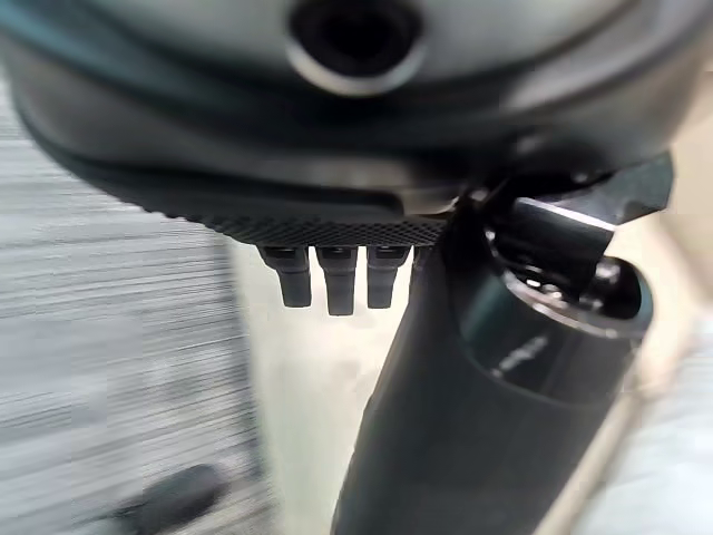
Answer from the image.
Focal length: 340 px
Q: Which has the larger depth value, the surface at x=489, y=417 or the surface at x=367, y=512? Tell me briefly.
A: the surface at x=367, y=512
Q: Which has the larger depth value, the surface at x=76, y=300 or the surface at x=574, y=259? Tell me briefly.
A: the surface at x=76, y=300
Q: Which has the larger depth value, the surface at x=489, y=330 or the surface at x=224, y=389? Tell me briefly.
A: the surface at x=224, y=389
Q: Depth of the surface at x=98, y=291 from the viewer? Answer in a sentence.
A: The camera is 52.7 centimeters from the surface at x=98, y=291.
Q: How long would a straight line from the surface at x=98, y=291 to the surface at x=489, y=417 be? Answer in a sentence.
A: My estimate is 64.5 centimeters.
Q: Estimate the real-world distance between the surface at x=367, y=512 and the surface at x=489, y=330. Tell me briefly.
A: Straight line: 6.3 centimeters.
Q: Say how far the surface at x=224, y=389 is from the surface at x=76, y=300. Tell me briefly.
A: roughly 26.0 centimeters
